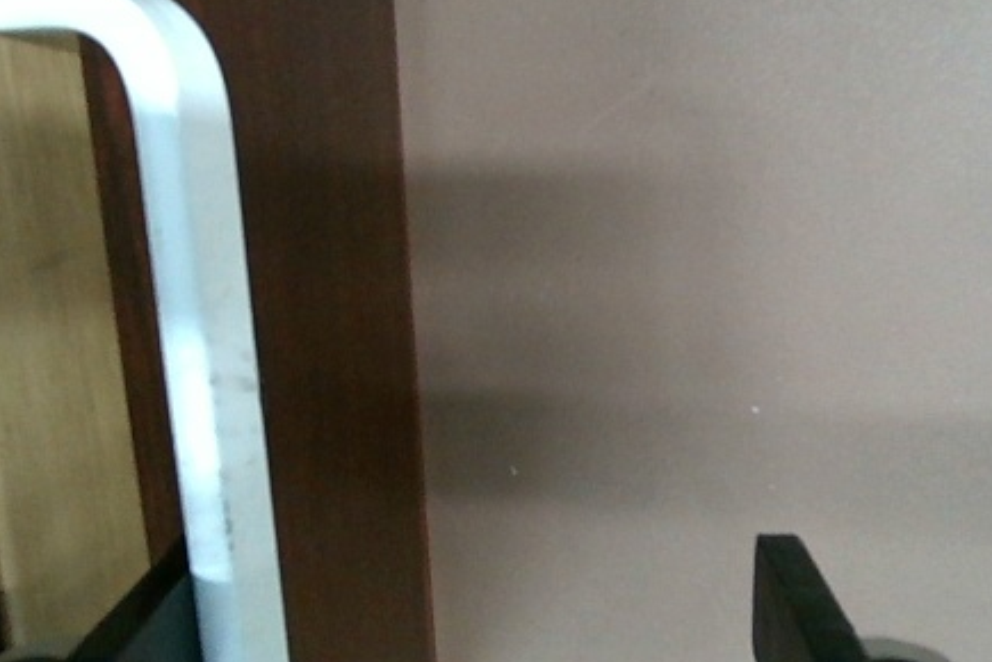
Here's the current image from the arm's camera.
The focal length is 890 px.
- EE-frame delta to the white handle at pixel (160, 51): 4 centimetres left, 9 centimetres up, 4 centimetres back.
